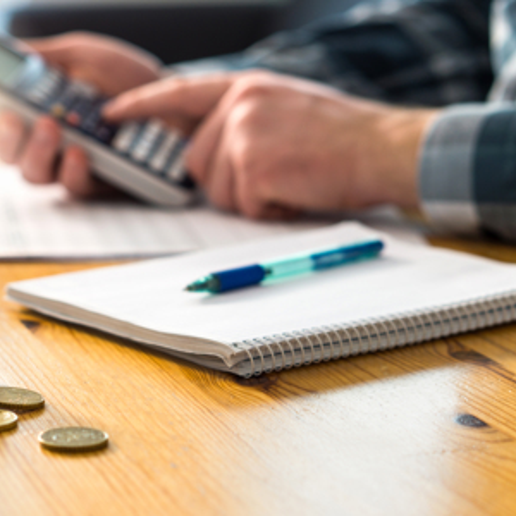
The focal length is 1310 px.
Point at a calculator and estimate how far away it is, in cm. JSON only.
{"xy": [67, 104], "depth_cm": 77.0}
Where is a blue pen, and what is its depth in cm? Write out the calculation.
Position in the image: (284, 267)
Endpoints: (186, 289), (384, 246)
Apparent size = sqrt((384 - 186)^2 + (289 - 246)^2) = 203 px
Real size ≈ 8.2 cm
Distance from the camera = focal length * real size / apparent size = 1310 * 8.2 / 203 = 52.9 cm
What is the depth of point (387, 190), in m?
0.68
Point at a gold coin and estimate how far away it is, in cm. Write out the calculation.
Position in the image: (73, 439)
Endpoints: (40, 439), (107, 439)
Apparent size = 107 - 40 = 67 px
Real size ≈ 2.1 cm
Distance from the camera = focal length * real size / apparent size = 1310 * 2.1 / 67 = 41.1 cm
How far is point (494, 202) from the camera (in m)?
0.63
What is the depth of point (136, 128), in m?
0.76
